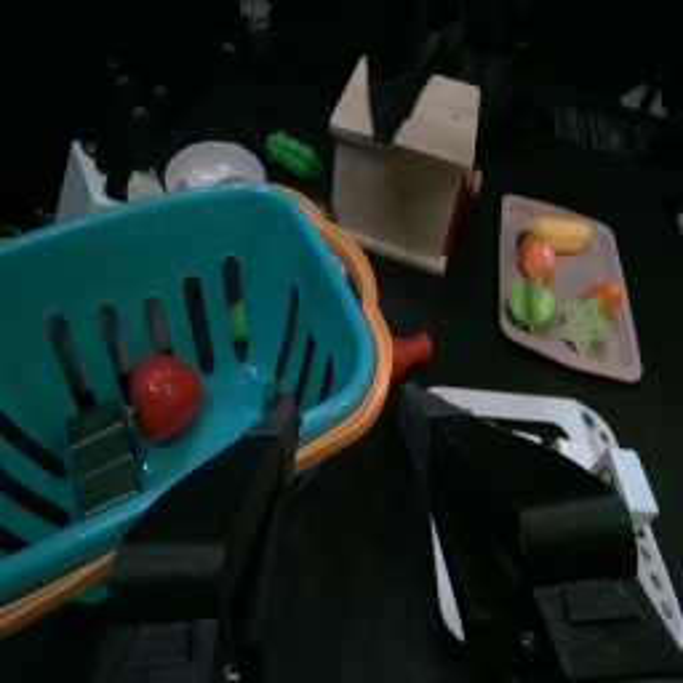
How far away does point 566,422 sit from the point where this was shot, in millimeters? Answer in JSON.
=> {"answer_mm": 345}
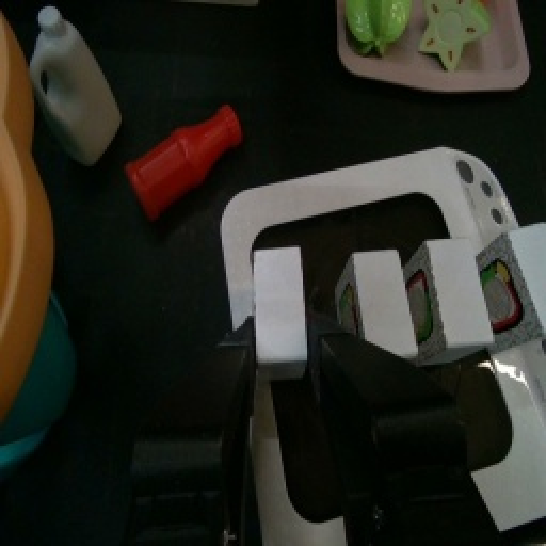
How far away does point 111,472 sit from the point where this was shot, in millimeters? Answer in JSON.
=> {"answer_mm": 179}
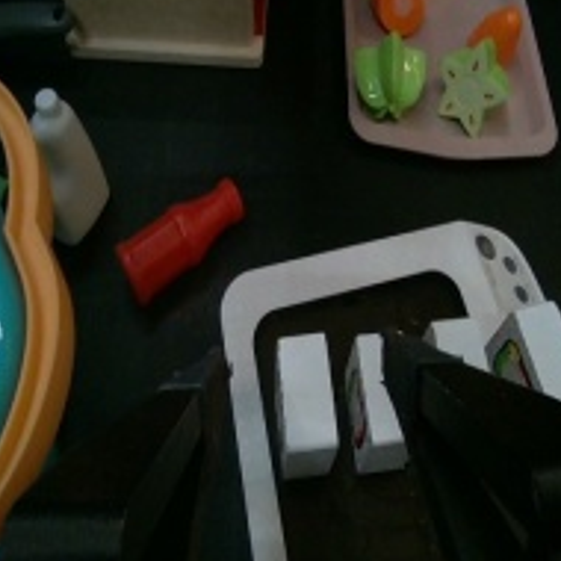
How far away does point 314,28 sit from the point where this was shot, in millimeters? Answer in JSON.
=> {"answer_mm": 364}
